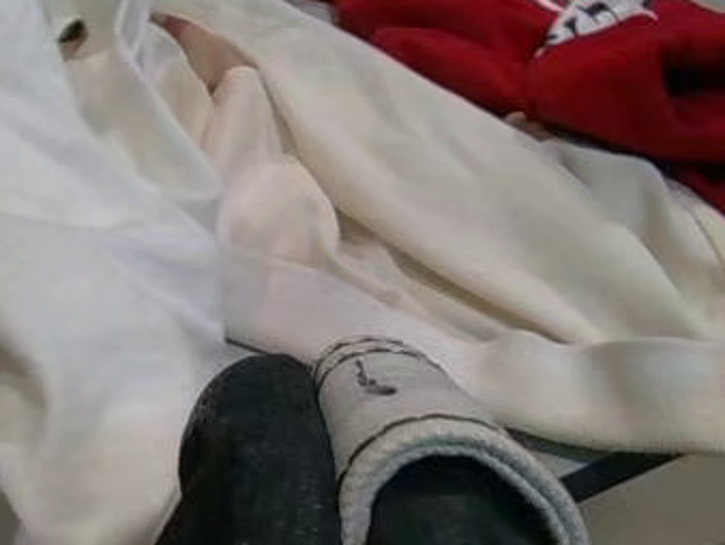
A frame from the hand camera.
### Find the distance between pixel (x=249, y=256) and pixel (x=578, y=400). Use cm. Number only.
11

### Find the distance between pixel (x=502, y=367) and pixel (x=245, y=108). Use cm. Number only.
15

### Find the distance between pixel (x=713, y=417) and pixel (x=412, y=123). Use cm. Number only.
14

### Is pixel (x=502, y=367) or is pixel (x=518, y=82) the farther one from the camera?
pixel (x=518, y=82)

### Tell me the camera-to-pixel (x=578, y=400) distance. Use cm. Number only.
25

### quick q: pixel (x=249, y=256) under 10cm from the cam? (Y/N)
N

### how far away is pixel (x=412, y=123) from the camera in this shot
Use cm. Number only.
32

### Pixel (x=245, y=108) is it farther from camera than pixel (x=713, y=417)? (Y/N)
Y

